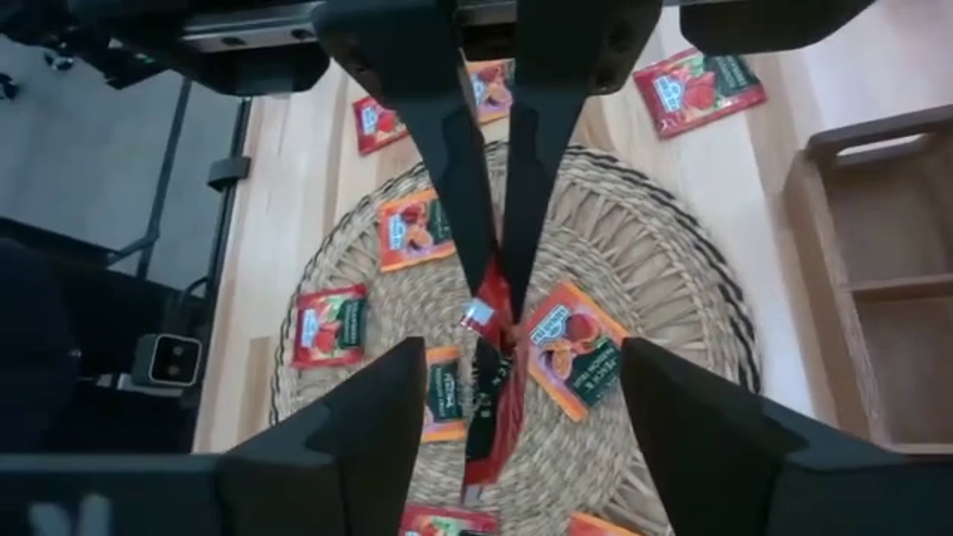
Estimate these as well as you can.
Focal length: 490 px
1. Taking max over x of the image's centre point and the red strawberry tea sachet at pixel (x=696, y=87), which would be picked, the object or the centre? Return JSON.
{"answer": "the object"}
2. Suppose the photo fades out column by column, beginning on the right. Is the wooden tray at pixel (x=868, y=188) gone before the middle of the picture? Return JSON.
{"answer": "yes"}
